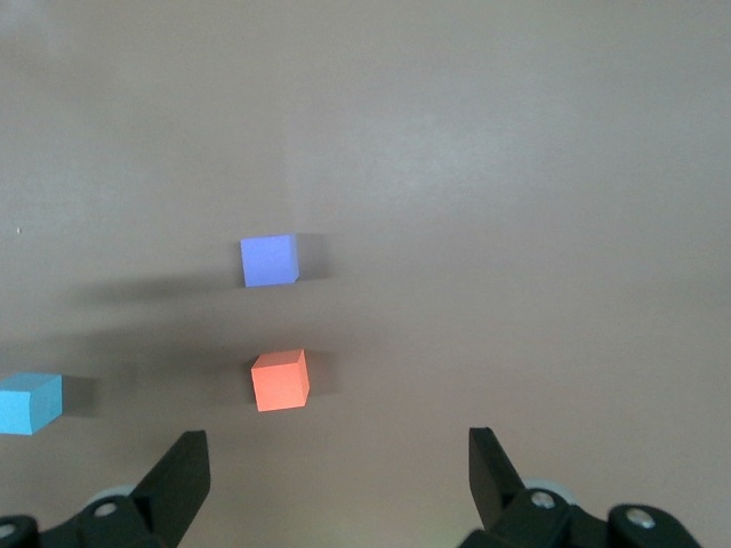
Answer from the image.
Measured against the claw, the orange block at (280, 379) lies left.
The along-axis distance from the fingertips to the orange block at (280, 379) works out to 40.1 cm.
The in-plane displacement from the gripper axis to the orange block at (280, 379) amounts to 10.0 cm left and 12.3 cm down.
